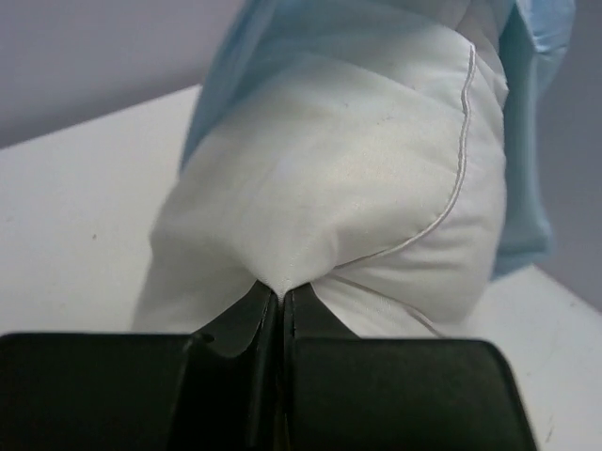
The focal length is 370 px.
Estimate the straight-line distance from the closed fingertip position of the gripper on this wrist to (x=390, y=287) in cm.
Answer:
4.5

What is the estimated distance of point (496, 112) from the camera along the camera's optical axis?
0.208 metres

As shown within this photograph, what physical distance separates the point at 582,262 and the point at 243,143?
1.866 ft

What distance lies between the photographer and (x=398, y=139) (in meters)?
0.167

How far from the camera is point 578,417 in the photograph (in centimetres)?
43.6

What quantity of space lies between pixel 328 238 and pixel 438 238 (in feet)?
0.181

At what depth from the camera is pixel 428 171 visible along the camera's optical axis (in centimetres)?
16.1

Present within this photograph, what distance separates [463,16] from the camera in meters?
0.216

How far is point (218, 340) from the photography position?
0.243 feet

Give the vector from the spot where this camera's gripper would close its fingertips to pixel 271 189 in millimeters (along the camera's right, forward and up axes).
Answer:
(-6, 1, 34)

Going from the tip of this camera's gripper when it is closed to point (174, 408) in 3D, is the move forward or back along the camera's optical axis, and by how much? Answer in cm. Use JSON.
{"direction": "back", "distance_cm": 11.7}

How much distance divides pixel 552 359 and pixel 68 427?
590 mm

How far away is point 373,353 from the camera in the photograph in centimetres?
3.3

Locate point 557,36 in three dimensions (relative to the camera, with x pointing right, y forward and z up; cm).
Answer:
(17.9, 25.5, 13.7)

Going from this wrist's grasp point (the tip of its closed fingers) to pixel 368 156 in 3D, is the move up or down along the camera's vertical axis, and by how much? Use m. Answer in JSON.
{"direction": "up", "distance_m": 0.049}

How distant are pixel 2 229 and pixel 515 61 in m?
0.616

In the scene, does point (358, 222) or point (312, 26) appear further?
point (312, 26)

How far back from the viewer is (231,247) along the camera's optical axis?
0.143m

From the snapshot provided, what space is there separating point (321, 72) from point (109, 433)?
19.2 centimetres

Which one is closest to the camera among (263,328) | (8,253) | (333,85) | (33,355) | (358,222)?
(33,355)

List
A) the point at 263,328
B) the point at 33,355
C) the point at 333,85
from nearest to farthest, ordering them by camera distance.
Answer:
the point at 33,355 → the point at 263,328 → the point at 333,85

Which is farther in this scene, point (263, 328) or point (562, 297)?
point (562, 297)

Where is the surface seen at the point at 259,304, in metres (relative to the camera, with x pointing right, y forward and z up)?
(-0.011, 0.099, -0.020)

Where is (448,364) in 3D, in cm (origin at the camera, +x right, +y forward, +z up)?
(1.3, 3.2, -1.2)

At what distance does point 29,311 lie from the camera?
1.414ft

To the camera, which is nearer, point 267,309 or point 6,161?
point 267,309

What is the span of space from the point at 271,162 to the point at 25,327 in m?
0.423
